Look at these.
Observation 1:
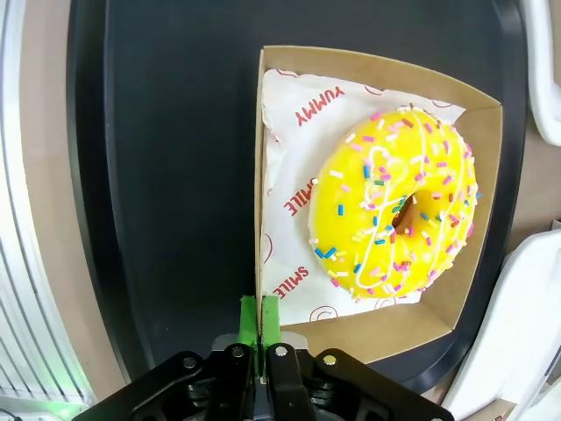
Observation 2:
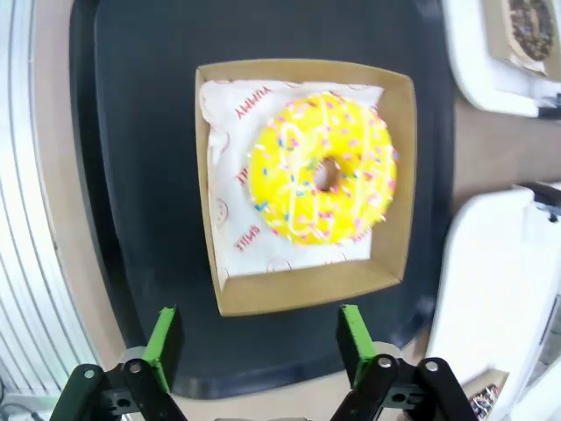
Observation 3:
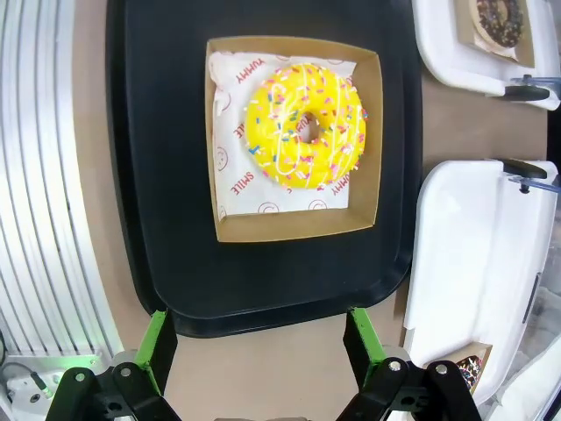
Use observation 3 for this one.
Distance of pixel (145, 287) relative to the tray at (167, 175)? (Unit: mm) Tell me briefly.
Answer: Looks like 95 millimetres.
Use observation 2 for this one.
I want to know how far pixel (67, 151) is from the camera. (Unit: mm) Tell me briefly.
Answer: Depth: 165 millimetres.
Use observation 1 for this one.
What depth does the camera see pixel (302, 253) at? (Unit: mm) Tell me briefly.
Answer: That's 149 millimetres.
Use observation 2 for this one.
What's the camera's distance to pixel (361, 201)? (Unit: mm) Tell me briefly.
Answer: The depth is 182 millimetres.
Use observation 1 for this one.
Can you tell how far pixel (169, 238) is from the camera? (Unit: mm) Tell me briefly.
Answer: The depth is 146 millimetres.
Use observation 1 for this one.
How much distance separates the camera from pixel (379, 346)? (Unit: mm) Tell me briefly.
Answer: Around 154 millimetres.
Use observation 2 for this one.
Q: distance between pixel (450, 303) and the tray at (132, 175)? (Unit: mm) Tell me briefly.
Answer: That's roughly 278 millimetres.
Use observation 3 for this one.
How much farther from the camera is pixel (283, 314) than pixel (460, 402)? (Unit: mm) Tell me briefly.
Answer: That's about 219 millimetres.
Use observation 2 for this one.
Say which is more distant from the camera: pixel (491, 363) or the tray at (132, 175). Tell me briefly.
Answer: I'd go with pixel (491, 363).
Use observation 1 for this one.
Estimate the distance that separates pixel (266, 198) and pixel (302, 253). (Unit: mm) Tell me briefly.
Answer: Estimated: 32 millimetres.
